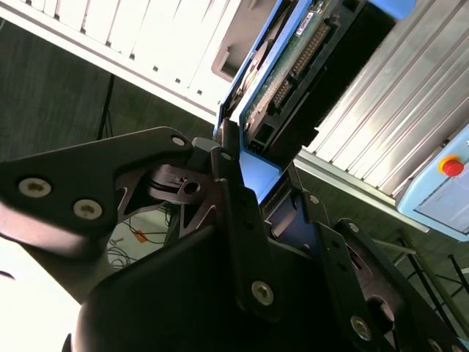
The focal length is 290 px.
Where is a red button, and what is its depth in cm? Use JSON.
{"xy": [453, 168], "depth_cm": 48.5}
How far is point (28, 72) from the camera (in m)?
1.219
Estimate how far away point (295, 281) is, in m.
0.084
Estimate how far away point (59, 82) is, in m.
1.238
